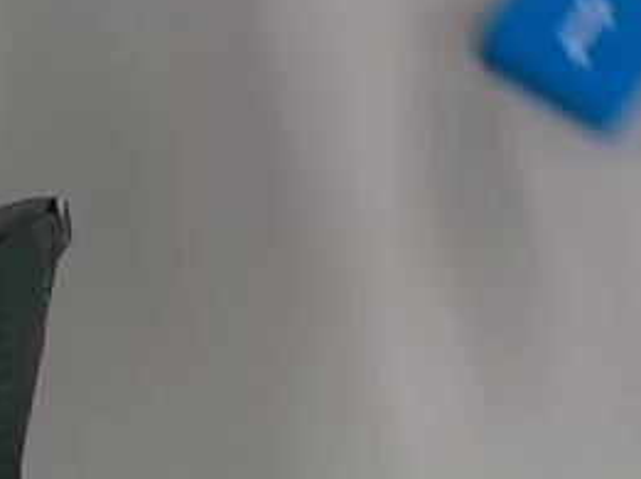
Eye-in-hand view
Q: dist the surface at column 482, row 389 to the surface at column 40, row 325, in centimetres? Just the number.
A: 9.6
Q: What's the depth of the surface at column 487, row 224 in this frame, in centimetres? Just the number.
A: 18.9
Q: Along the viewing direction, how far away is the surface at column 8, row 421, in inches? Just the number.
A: 3.4
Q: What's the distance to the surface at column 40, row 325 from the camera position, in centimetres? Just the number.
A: 9.8
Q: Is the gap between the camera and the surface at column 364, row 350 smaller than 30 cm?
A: Yep.
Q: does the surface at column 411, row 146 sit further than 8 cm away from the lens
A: Yep.
